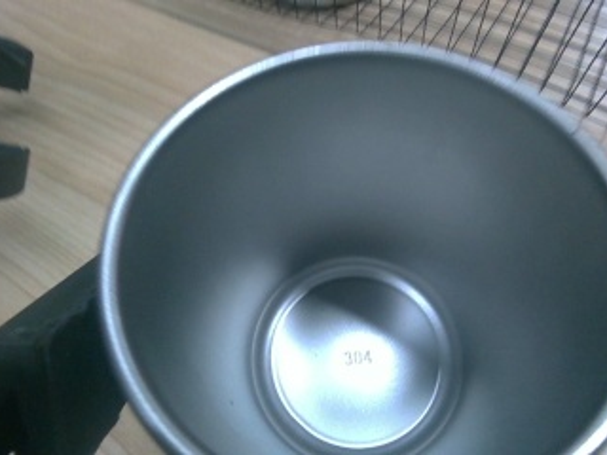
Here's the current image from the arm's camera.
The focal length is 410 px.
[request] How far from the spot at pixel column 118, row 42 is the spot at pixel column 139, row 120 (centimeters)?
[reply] approx. 7.3 cm
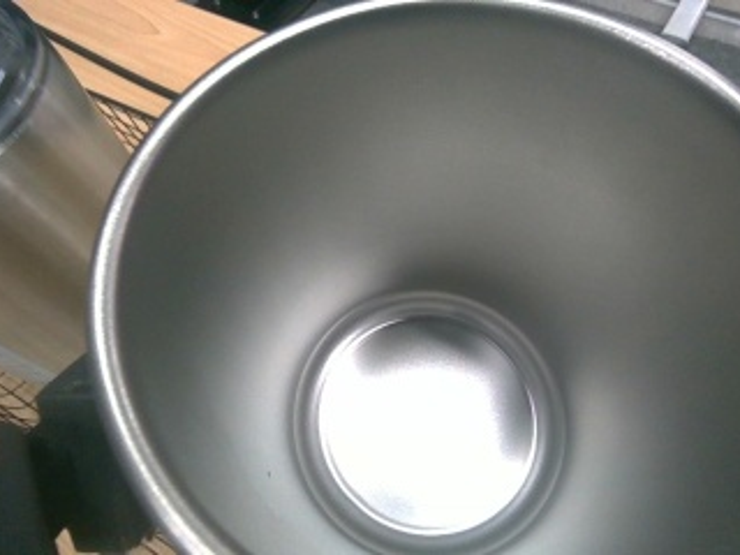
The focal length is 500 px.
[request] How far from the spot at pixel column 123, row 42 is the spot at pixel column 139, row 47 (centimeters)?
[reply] approx. 1.6 cm
